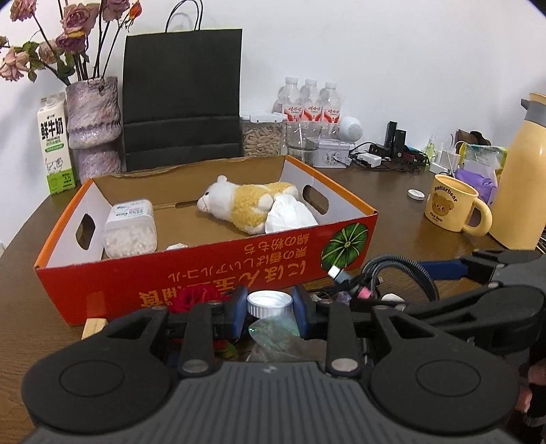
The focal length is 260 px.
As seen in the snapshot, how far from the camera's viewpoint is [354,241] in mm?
253

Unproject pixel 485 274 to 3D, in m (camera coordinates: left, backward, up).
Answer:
(-0.176, -0.152, -0.037)

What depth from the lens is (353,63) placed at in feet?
2.079

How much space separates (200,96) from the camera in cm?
46.7

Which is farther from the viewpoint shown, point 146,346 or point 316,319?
point 316,319

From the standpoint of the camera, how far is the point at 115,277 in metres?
0.167

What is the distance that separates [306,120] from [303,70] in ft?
0.506

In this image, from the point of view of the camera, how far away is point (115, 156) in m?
0.488

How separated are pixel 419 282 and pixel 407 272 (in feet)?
0.054

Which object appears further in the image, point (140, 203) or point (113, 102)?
point (113, 102)

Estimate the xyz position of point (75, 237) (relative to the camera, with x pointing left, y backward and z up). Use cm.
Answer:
(21.1, -21.5, -0.9)

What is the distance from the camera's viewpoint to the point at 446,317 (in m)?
0.098

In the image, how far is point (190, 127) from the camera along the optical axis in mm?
493

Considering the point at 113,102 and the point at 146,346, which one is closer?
the point at 146,346

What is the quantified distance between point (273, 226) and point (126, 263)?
16.9 centimetres

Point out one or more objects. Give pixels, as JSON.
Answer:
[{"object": "white bottle cap", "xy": [269, 303]}]

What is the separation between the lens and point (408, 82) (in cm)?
72.3

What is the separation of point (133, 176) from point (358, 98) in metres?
0.693
